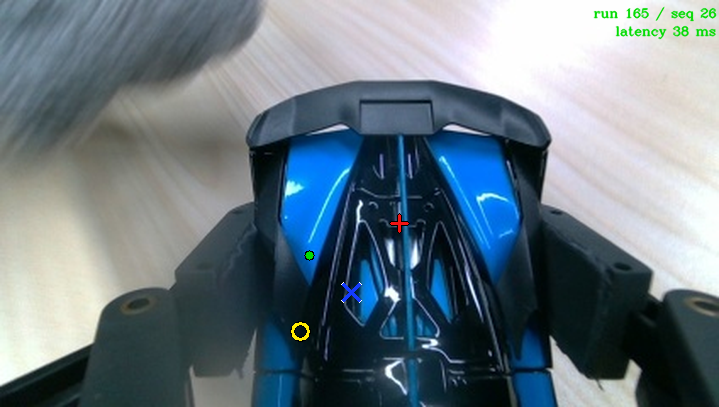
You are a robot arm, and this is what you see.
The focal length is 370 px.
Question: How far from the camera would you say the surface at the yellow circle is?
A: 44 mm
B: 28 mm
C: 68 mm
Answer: C: 68 mm

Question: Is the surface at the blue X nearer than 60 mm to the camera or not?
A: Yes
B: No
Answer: B: No

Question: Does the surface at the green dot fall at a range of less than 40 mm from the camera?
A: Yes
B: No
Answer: B: No

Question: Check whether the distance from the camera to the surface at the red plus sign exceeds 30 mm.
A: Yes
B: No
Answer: A: Yes

